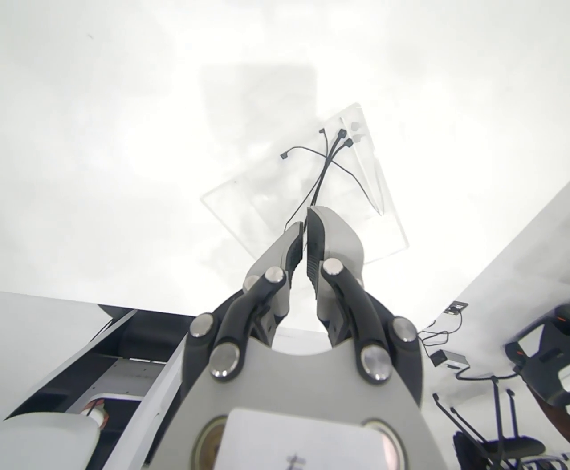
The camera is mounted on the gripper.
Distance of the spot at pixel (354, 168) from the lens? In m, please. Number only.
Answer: 0.144
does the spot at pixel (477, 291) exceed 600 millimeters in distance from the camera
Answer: Yes.
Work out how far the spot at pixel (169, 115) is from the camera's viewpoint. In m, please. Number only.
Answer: 0.124
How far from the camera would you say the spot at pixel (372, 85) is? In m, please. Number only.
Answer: 0.118
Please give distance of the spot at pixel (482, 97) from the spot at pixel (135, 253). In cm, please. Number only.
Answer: 28.7
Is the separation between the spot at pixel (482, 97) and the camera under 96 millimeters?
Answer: No.
